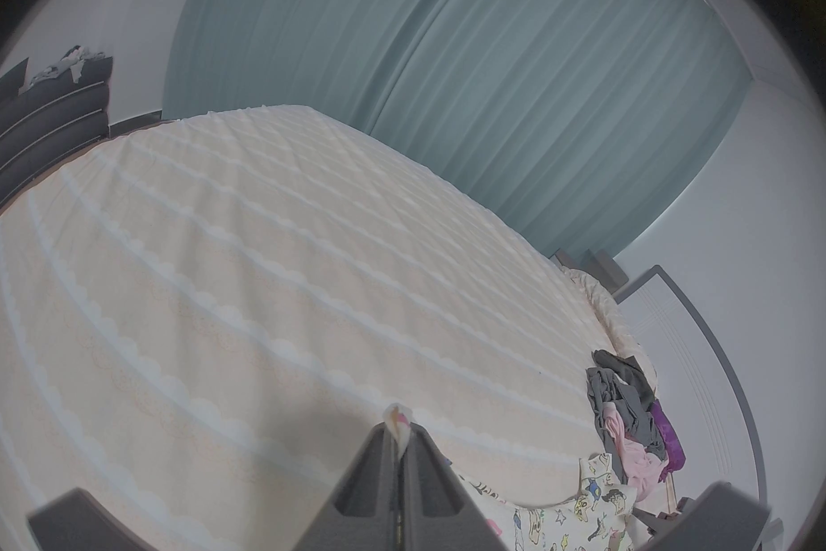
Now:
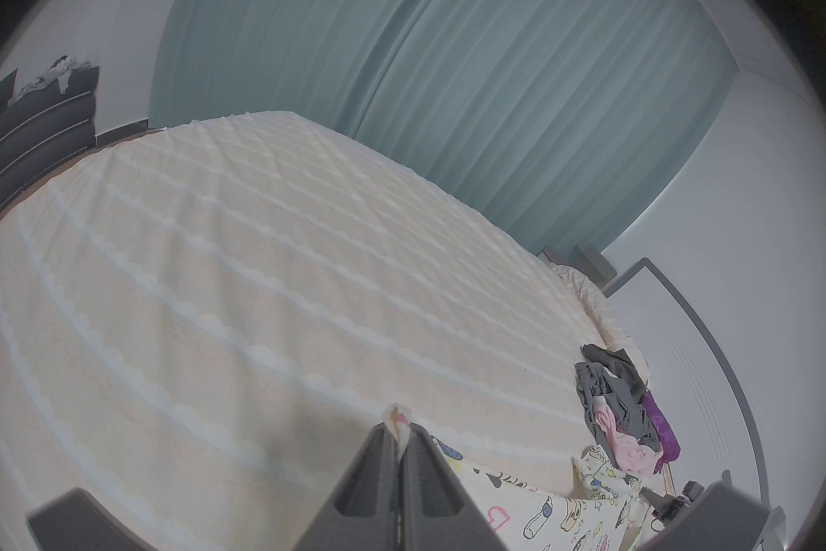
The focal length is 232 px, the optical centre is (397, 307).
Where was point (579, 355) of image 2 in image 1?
[590, 360]
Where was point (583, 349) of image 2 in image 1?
[595, 354]
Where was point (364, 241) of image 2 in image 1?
[384, 238]
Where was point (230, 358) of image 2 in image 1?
[251, 351]
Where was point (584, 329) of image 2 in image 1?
[595, 334]
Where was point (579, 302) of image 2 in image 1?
[590, 306]
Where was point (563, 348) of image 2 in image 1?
[575, 352]
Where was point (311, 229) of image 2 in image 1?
[331, 224]
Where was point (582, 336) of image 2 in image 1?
[593, 342]
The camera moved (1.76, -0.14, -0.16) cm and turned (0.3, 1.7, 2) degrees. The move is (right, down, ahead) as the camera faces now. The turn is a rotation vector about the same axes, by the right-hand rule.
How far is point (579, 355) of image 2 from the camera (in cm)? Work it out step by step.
Match in image 1: (590, 360)
Lens distortion: too large to triangulate
Depth ≈ 55.3 cm
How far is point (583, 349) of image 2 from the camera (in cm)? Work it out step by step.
Match in image 1: (595, 354)
Lens distortion: too large to triangulate
Depth ≈ 58.0 cm
